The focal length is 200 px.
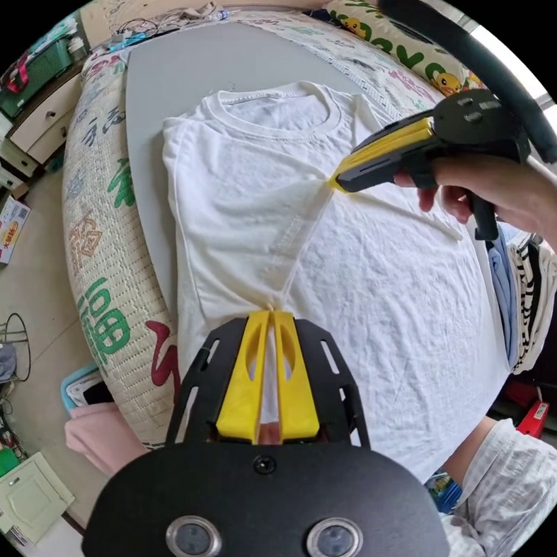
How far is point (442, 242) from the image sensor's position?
0.927 ft

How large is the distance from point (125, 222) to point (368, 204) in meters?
0.361

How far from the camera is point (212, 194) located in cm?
24.1

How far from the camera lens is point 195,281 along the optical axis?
8.55 inches

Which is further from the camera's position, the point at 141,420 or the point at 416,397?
the point at 416,397

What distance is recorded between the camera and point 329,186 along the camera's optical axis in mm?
264

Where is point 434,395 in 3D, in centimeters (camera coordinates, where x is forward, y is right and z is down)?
(22.9, 26.3, 18.1)

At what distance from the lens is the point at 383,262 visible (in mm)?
255

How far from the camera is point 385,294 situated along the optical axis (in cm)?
24.7

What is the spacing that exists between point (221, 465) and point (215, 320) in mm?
184

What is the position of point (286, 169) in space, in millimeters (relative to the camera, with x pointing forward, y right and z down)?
(262, 12, -155)

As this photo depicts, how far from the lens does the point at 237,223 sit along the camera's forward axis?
23.7cm

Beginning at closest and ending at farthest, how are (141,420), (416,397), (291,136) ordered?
(141,420) < (416,397) < (291,136)

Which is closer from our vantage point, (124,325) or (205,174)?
(124,325)

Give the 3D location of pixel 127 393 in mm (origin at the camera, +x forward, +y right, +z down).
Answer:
(193, -212, 152)

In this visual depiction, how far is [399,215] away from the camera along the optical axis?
0.904 feet

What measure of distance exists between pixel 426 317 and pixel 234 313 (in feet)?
0.915

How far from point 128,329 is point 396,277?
14.64 inches

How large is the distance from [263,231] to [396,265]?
190 millimetres

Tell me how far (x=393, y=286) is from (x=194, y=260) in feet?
0.854

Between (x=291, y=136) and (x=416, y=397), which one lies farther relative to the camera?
(x=291, y=136)

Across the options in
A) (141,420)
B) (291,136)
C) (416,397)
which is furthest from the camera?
(291,136)

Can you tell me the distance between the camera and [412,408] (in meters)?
0.222
